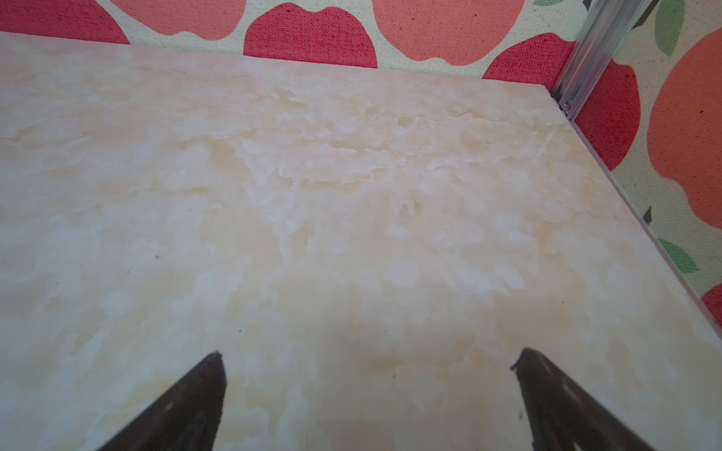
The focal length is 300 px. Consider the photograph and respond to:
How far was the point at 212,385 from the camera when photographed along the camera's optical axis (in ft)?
0.309

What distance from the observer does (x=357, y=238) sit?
8.60 inches

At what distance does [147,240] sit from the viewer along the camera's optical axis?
20.7 cm

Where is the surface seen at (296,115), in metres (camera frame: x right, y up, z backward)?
(-0.065, 0.105, -0.301)

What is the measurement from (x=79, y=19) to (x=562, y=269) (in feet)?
1.990

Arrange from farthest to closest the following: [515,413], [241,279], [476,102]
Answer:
[476,102] → [241,279] → [515,413]

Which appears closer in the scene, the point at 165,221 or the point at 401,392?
the point at 401,392

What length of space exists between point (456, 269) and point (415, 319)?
0.046 meters

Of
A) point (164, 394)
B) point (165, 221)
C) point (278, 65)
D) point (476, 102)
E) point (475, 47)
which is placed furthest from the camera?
point (475, 47)

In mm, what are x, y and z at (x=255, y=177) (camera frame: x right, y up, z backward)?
(-85, 38, -247)

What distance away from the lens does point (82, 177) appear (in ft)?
0.772

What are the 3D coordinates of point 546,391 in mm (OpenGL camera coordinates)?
(50, -41, -83)

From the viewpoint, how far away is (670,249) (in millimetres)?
281

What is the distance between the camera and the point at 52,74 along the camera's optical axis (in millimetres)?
314

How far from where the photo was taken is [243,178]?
0.246 metres

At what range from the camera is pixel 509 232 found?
23.0cm

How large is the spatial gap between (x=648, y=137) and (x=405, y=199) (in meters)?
0.282

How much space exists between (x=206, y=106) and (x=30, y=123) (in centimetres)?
14.0

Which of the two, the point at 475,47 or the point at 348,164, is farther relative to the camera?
the point at 475,47

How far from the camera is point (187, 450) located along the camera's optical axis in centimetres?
8.6

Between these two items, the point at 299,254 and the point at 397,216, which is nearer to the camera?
the point at 299,254

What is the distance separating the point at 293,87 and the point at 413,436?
0.317 m

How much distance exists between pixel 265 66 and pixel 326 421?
0.349 m
